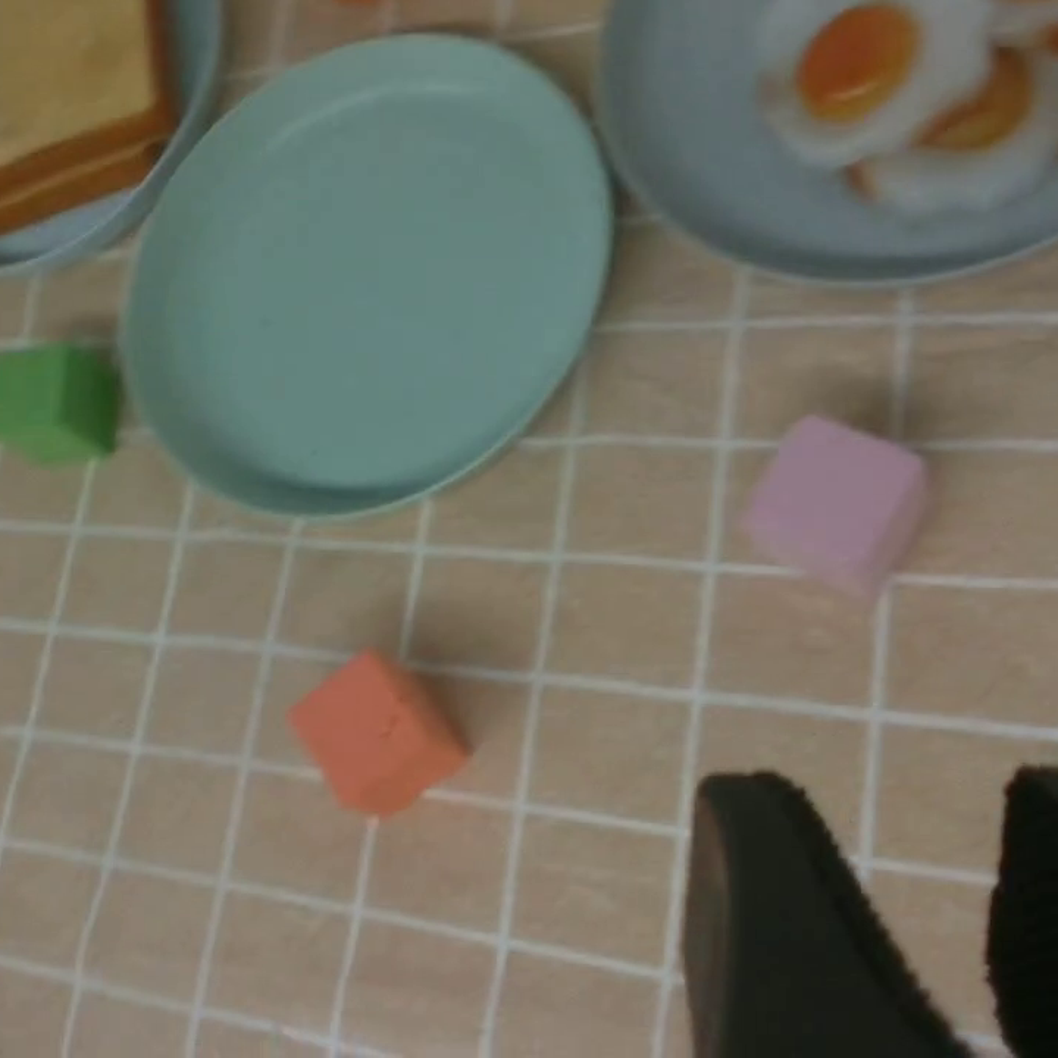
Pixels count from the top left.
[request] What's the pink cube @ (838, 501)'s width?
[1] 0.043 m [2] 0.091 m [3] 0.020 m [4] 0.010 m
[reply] [1] 0.043 m
